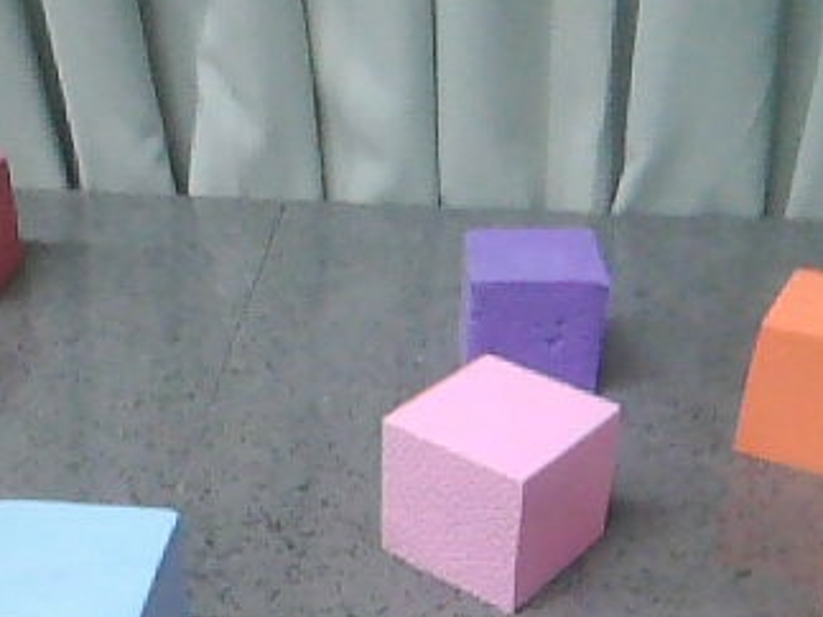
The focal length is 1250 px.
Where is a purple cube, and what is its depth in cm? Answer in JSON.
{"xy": [538, 281], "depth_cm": 52.8}
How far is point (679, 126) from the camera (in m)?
0.704
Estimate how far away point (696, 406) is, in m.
0.558
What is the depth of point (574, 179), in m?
0.732
